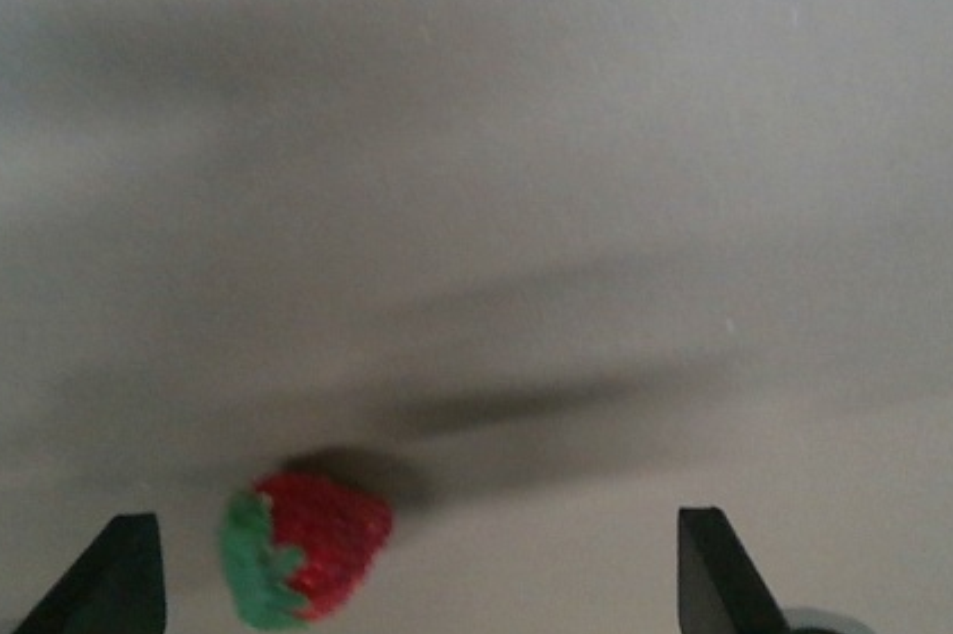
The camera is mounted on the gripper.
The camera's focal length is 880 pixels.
Along its own axes, the gripper should go toward the strawberry by 2.5 cm to the left and 1.0 cm down.
In the pointing direction, the distance still to close between the jaws and the strawberry is 1.6 cm.
